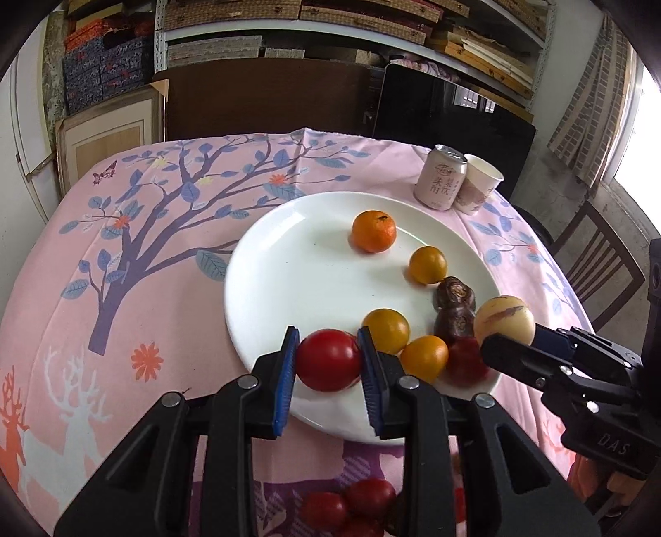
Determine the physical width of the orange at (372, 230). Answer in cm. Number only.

4.4

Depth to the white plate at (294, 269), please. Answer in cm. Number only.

23.4

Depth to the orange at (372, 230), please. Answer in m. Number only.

0.238

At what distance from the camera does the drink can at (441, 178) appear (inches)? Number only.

12.5

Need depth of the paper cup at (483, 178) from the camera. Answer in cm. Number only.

30.8

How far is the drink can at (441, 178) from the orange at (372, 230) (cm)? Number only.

17.1

